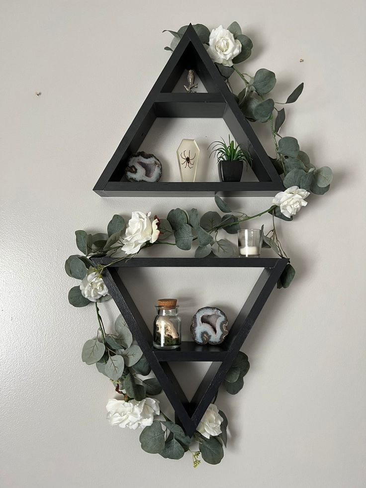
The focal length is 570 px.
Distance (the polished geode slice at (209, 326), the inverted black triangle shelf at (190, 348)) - 6 centimetres.
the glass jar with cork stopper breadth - 6 centimetres.
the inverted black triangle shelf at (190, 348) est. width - 37 centimetres.
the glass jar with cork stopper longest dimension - 11 centimetres.
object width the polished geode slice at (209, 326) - 9 centimetres.
